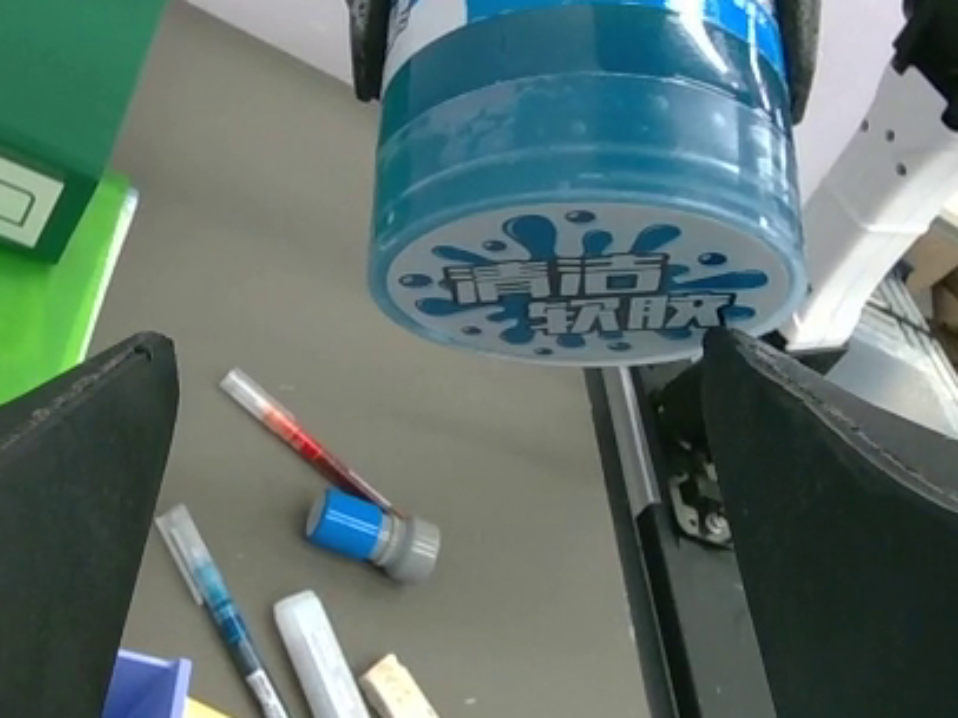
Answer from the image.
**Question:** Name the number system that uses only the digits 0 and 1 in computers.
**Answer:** Binary

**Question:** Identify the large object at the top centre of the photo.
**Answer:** It is a blue jar whose Chinese label says it is cleaning gel.

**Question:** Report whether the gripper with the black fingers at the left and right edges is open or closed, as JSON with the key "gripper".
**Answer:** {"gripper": "open"}

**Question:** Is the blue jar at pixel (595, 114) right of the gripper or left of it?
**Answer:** My answer: right.

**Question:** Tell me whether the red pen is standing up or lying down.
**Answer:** The red pen is lying down on the grey surface.

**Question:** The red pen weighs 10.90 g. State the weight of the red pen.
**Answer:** 10.90 g

